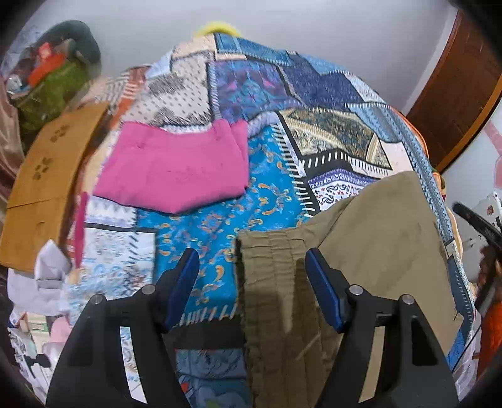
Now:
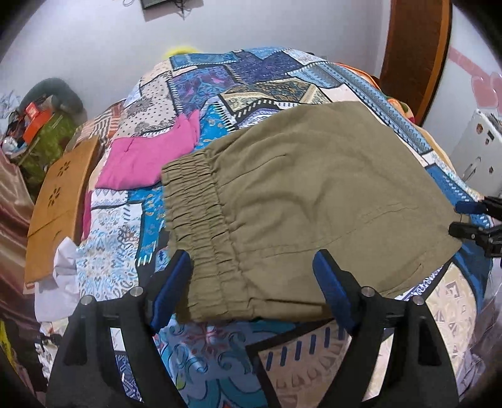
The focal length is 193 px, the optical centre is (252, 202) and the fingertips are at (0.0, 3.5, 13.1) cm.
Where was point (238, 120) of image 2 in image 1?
[309, 172]
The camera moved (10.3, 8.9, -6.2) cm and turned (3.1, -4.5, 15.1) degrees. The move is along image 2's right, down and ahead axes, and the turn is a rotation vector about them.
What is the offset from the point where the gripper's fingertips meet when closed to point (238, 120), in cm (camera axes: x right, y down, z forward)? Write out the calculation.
Match in image 1: (309, 172)
Lens distortion: small
Without the rotation = (309, 172) rotated by (-3.1, 4.5, -15.1) degrees = (316, 166)
Disparity in x = 316 - 238 = 78 px
Pixels from centre = 316 - 252 = 64 px
Depth = (focal length * move right - pixels from centre * move ahead) / disparity = (193 * 10.3 - 64 * (-6.2)) / 78 = (1987.9 - (-396.8)) / 78 = 2384.7 / 78 = 30.6 cm
Right of the camera ≈ -2.2 cm
Down from the camera ≈ -13.9 cm
Offset = (right, down, depth) - fingertips = (-2.2, -13.9, 30.6) - (0.0, 3.5, 13.1) = (-2.2, -17.4, 17.5) cm
Between the fingers? no
